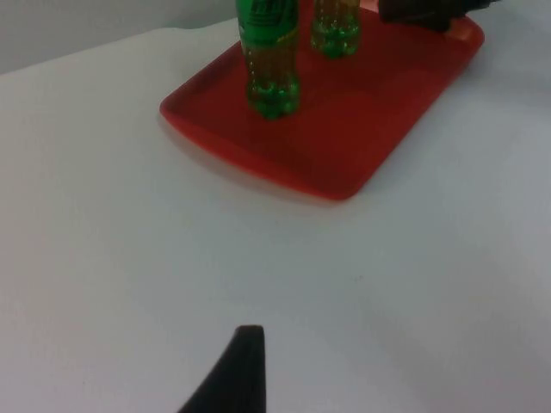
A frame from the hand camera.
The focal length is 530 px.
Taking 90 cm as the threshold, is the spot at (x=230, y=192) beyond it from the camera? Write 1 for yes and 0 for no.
0
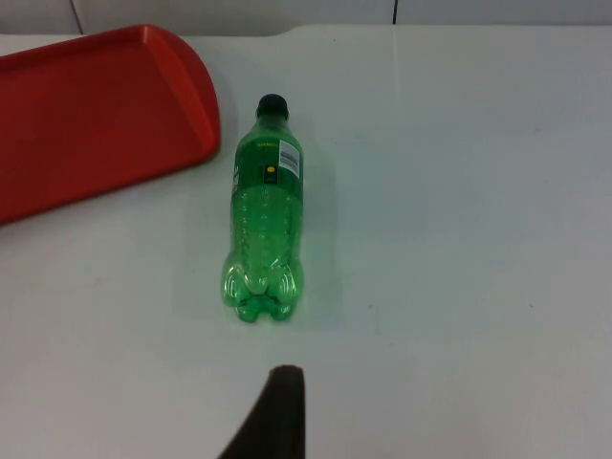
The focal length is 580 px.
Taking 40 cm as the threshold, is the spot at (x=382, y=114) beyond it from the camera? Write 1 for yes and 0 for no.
1
